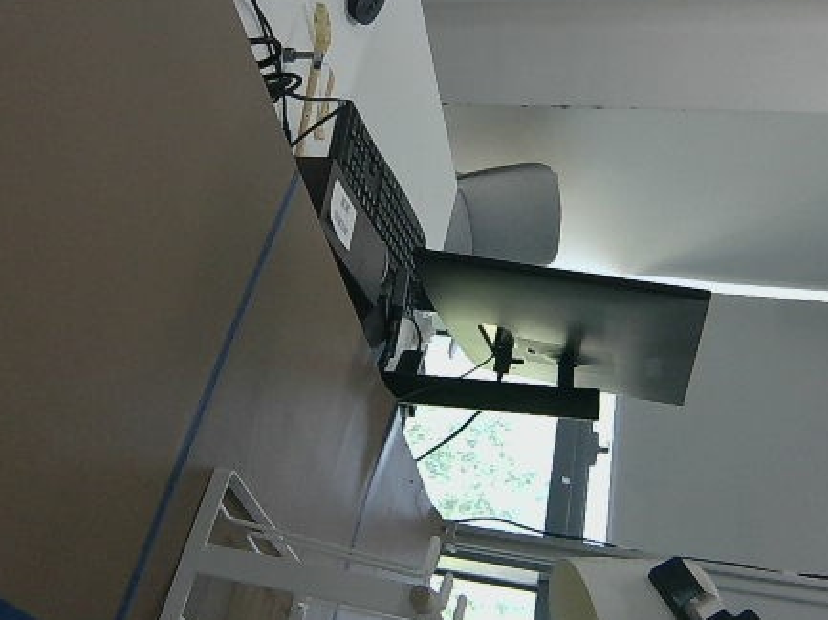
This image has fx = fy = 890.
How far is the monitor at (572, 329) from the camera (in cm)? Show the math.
Real size ≈ 31.6 cm
Edges: (434, 309), (697, 348)
Size in pixels = √((697 − 434)² + (348 − 309)²) = 266 px
Depth = focal length × real size ÷ size in pixels = 890 × 31.6 ÷ 266 = 105.7 cm
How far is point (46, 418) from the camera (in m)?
0.46
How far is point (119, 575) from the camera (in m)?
0.53
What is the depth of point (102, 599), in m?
0.51
